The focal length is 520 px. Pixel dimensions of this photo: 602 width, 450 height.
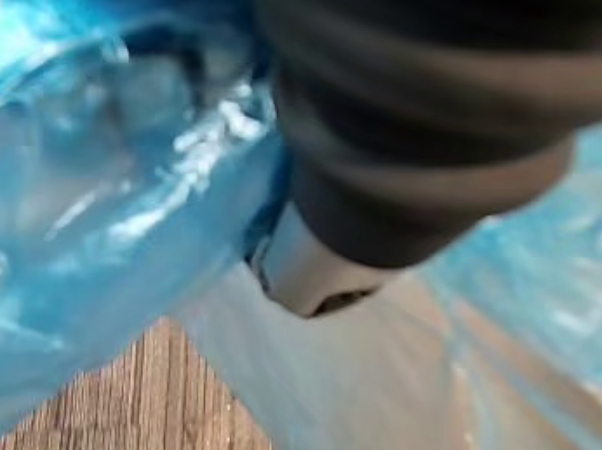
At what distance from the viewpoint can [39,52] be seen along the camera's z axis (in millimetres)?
63

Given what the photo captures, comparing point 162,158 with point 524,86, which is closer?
point 524,86

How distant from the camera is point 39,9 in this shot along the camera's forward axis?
0.208ft

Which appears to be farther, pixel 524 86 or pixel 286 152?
pixel 286 152

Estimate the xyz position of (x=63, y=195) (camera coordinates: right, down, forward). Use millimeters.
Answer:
(-35, -4, 74)

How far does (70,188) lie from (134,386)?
61.9 centimetres

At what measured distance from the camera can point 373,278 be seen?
8.4cm

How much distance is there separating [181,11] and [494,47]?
0.128 feet

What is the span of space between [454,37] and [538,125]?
0.047 ft

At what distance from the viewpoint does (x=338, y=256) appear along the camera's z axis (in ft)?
0.257

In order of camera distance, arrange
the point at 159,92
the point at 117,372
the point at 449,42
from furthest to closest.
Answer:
the point at 117,372, the point at 159,92, the point at 449,42

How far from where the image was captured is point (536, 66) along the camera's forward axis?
0.177 feet

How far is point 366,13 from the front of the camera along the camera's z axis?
52 millimetres

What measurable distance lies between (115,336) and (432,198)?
0.058m

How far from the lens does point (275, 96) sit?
0.227 feet

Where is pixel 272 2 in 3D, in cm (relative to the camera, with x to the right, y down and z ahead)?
(-0.3, -2.4, 5.8)

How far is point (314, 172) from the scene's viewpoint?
69mm

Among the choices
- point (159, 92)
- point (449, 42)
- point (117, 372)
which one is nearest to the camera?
point (449, 42)

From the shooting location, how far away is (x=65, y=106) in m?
0.069

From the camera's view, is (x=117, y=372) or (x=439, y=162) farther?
(x=117, y=372)

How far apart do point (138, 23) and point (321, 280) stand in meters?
0.046

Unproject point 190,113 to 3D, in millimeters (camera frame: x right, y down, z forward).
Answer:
(-16, -16, 75)
